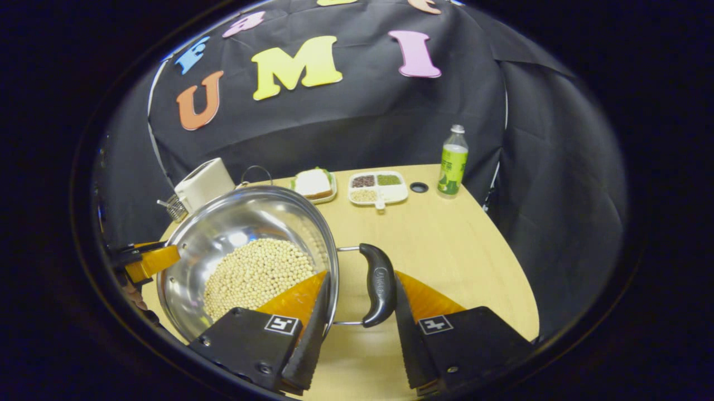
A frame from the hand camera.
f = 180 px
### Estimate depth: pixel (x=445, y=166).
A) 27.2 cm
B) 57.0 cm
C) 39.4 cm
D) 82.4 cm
C)

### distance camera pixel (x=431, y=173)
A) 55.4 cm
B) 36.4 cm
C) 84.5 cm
A)

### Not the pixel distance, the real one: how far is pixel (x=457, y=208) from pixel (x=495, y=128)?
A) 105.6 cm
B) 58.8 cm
B)

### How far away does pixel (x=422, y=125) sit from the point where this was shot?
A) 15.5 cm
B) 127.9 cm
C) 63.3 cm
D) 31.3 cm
C)

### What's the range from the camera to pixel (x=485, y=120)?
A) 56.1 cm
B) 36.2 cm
A)

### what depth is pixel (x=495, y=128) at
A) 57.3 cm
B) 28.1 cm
A)

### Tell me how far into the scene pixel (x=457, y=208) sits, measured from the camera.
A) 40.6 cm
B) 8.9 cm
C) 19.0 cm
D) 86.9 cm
A)

